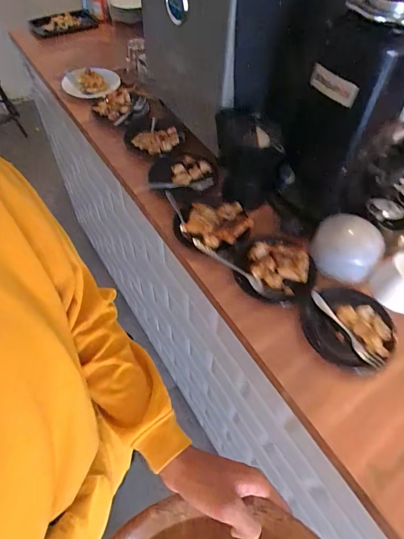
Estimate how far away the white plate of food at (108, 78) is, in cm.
97.8
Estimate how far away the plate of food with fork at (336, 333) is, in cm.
56.4
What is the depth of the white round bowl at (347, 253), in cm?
62.2
